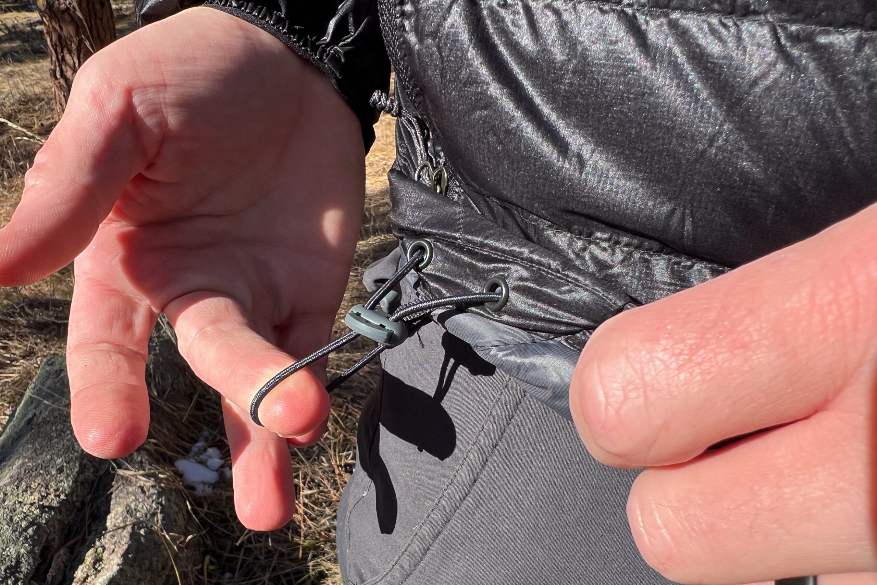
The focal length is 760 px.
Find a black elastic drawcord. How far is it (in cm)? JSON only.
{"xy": [351, 335], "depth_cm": 24.2}
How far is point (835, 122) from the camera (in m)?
0.182
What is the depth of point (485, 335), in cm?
22.3
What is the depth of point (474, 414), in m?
0.248
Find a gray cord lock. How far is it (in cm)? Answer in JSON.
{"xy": [376, 325], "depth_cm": 23.5}
